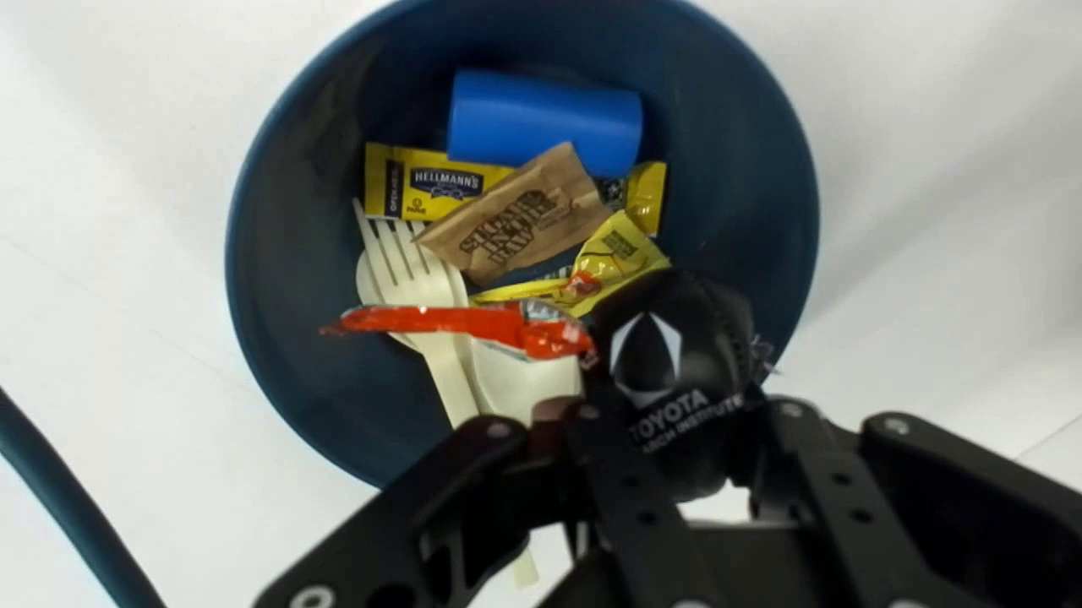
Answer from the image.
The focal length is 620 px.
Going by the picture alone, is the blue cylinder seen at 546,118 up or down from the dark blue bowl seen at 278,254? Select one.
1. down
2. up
2
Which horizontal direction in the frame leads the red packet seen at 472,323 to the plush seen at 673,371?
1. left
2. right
2
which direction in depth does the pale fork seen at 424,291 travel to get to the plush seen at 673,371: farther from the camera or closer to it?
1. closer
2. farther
1
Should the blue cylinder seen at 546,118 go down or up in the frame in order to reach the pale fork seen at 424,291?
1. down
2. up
1
